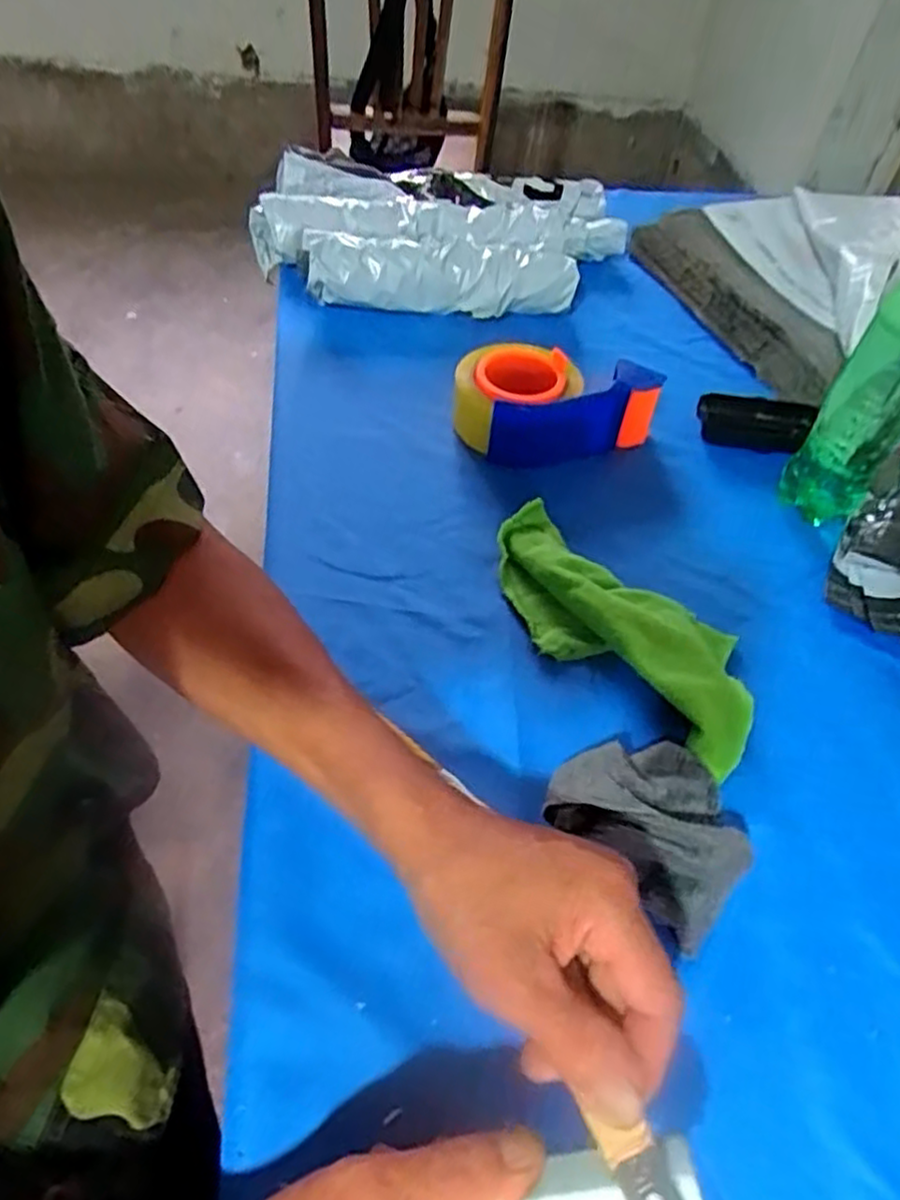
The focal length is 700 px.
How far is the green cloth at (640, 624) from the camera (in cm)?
45.8
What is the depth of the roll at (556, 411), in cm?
58.2
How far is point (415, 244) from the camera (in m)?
0.707
